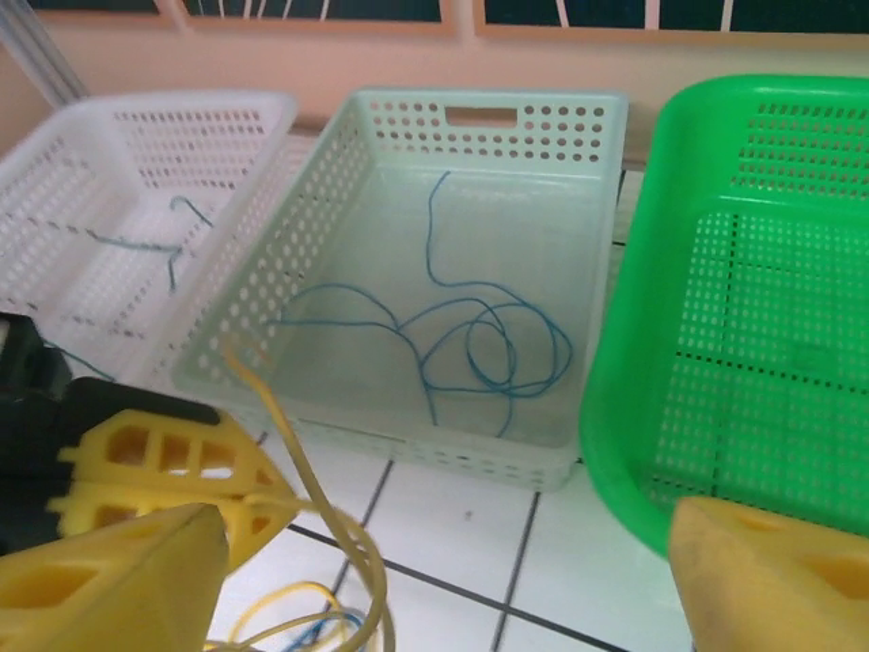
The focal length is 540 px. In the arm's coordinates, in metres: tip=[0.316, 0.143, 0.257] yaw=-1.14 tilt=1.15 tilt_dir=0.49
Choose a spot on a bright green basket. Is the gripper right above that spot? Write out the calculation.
Bright green basket: pixel (728, 387)
Where the gripper would land: below the picture
Gap right in the picture ≈ 0.165 m
Gap up in the picture ≈ 0.166 m
Picture right, in the arm's axes = (cos(yaw), sin(yaw)) = (cos(-1.14), sin(-1.14)) = (0.418, -0.909)
Picture up, in the arm's axes = (-sin(yaw), cos(yaw)) = (0.909, 0.418)
Move = gap right × picture right + gap up × picture up = 0.165 × (0.418, -0.909) + 0.166 × (0.909, 0.418) = (0.220, -0.081) m
New position = tip + move = (0.316, 0.143) + (0.220, -0.081) = (0.536, 0.062) m
Distance to move = √(0.220² + (-0.081)²) = 0.234 m
Lined up (within 0.02 m)? 0.234 ≥ 0.02, so no
